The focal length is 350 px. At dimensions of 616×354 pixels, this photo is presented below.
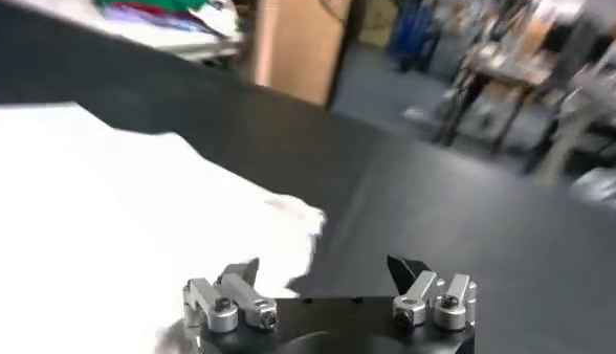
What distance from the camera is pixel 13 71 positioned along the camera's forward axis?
444 mm

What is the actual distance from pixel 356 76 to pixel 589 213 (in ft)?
13.476

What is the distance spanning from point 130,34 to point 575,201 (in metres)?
0.887

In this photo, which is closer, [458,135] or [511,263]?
[511,263]

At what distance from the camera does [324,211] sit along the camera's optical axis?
0.324 m

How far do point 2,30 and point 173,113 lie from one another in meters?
0.399

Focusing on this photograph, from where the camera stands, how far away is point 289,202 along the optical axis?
318 millimetres

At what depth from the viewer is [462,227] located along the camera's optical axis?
1.143ft

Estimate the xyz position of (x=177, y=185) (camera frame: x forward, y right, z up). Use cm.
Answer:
(30.4, -11.5, -0.8)

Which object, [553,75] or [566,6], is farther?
[566,6]

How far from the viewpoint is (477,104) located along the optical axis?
11.554 ft

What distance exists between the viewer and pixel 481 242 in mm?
334

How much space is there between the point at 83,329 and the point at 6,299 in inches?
1.93

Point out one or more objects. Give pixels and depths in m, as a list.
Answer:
- white shirt (86, 237): 0.236 m

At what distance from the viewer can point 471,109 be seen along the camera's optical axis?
3437 millimetres

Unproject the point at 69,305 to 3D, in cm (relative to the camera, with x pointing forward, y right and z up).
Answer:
(19.2, -13.5, -7.3)

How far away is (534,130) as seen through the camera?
10.977 feet

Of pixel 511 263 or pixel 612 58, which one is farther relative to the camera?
pixel 612 58
